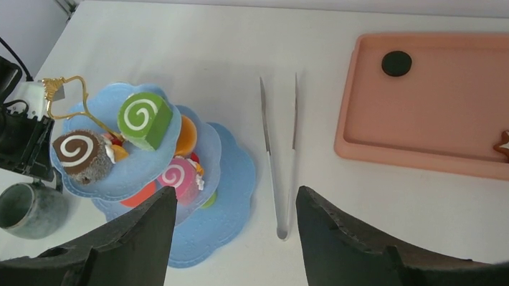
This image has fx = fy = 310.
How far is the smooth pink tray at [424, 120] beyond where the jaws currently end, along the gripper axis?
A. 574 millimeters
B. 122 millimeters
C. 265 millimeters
C.
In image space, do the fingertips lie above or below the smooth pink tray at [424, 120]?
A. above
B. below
B.
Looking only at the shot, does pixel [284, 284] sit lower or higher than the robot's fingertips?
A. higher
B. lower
B.
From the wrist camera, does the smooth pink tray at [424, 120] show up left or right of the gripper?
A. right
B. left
A.
